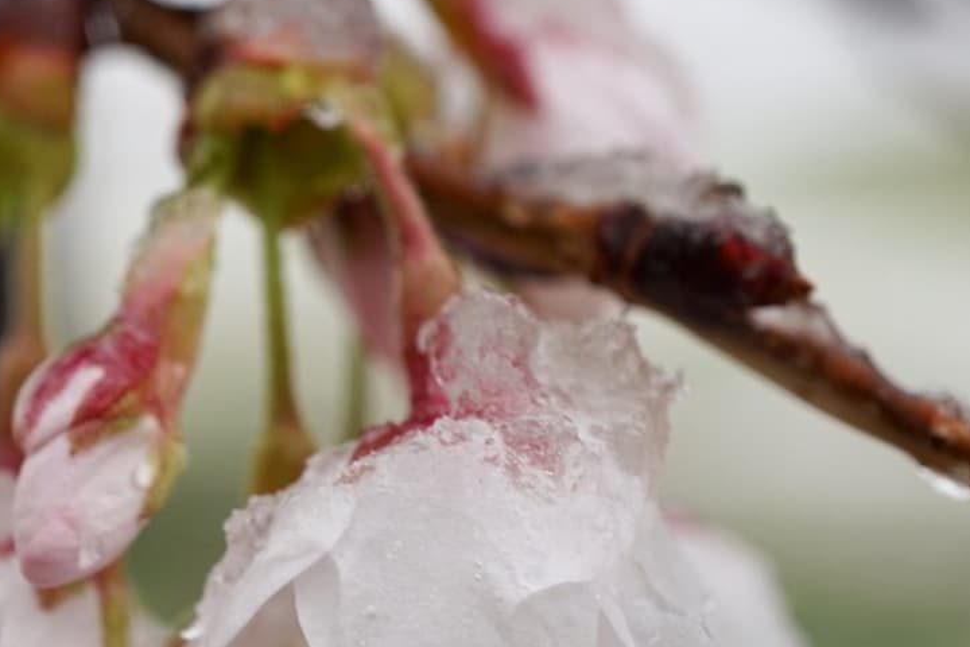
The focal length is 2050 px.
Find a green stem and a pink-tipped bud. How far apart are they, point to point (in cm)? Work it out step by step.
Green stem: pixel (278, 380), depth: about 7.9 cm
Pink-tipped bud: pixel (113, 407), depth: about 6.8 cm
Gap in the image plane: about 0.6 cm
Depth gap = 7.9 - 6.8 = 1.1 cm
Total distance = sqrt(gap in the image plane^2 + depth gap^2) = sqrt(0.6^2 + 1.1^2) = 1.3 cm
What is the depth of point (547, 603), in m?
0.064
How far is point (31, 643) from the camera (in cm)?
7.3
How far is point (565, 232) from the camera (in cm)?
8.0
